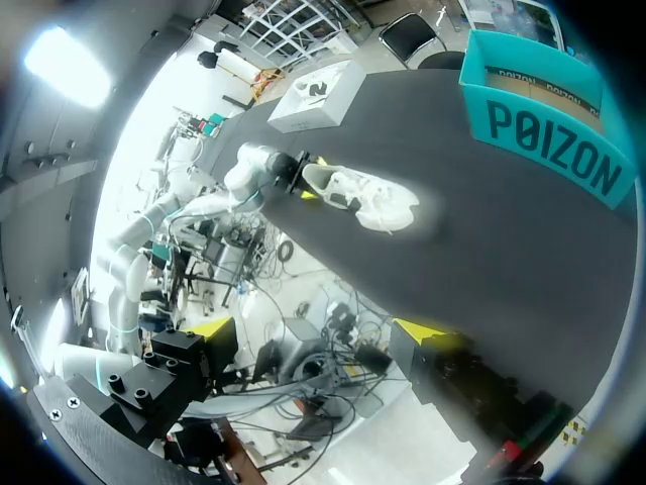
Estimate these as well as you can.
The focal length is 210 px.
the spot at column 249, row 226 distance from viewpoint = 229.4 cm.
depth difference (the spot at column 379, row 412 farther than the spot at column 320, row 72) = 11.1 cm.
the spot at column 217, row 250 vs the spot at column 260, row 195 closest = The spot at column 260, row 195.
3D dist the spot at column 217, row 250 to the spot at column 320, row 72 = 188.6 cm.
